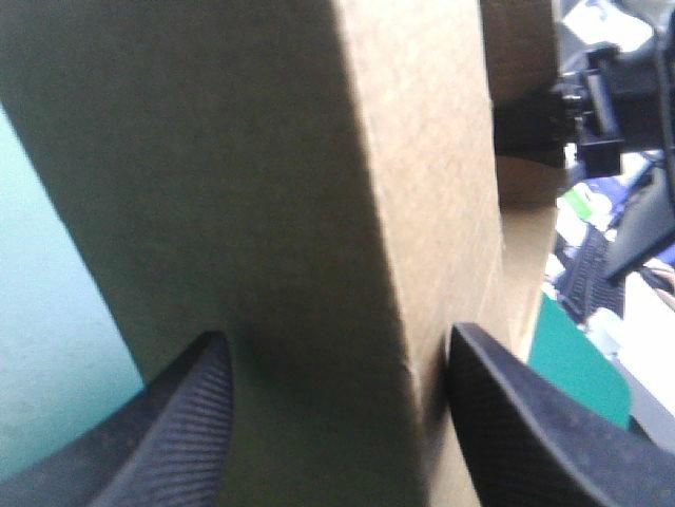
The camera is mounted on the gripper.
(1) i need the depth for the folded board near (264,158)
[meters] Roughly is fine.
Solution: 0.09m from the camera.
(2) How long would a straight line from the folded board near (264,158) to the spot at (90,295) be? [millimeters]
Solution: 340mm or so.
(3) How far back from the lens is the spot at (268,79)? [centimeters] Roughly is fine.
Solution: Close to 9cm.
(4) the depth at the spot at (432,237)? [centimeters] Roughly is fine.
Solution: Maybe 12cm.
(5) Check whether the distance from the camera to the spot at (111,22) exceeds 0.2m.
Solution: no
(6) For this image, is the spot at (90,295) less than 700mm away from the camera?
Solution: yes
